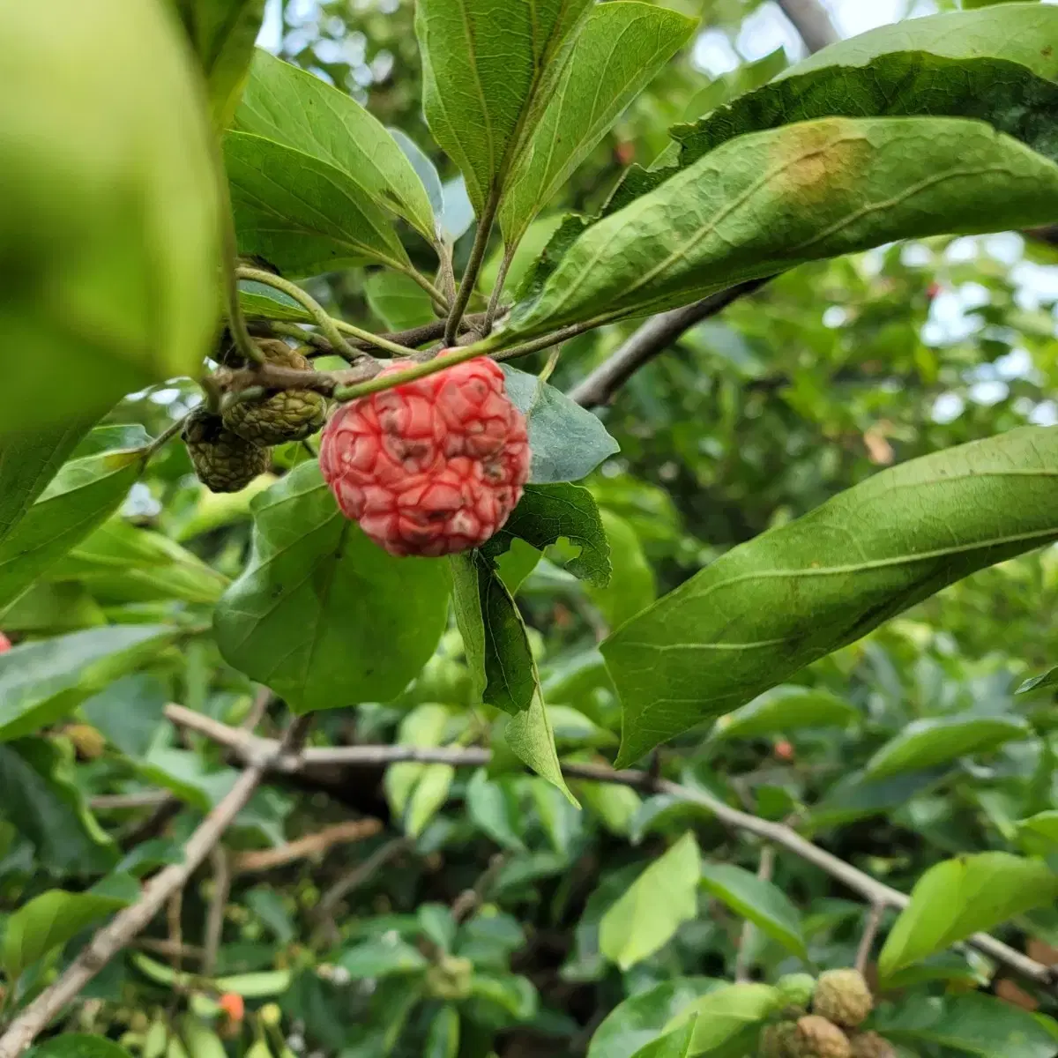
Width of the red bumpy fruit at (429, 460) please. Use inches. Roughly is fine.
about 1 inch
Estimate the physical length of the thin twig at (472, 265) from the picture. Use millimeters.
about 21 millimeters
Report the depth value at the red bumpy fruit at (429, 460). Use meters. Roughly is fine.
about 0.17 meters
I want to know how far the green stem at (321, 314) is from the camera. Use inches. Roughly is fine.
about 7 inches
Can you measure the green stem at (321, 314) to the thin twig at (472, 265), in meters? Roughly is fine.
about 0.02 meters
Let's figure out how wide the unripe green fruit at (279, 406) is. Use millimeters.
about 12 millimeters
